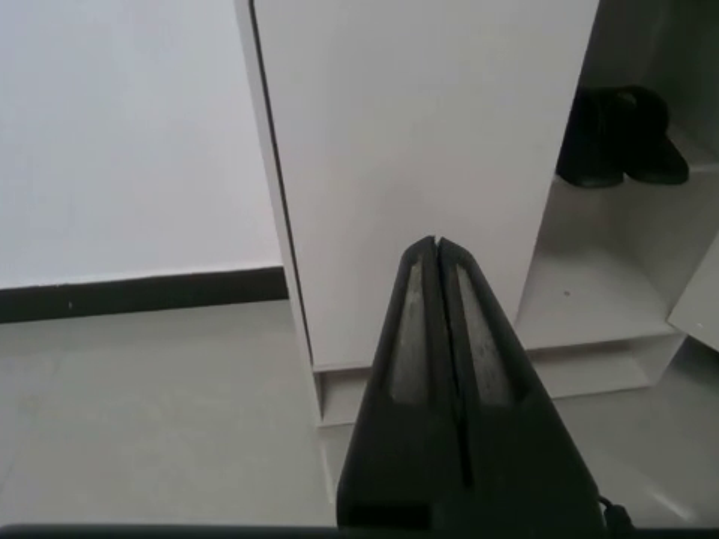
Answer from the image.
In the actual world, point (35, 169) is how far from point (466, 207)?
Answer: 24.2 inches
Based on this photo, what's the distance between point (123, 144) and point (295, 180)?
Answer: 15.8 inches
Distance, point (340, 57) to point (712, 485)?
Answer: 29.2 inches
